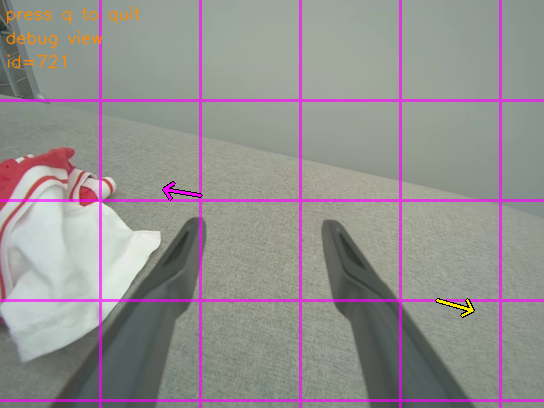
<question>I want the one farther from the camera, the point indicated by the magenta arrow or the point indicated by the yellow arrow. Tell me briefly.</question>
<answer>The point indicated by the magenta arrow, by depth.</answer>
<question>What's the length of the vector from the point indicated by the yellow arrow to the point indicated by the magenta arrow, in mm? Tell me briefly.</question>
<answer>Close to 275 millimetres.</answer>
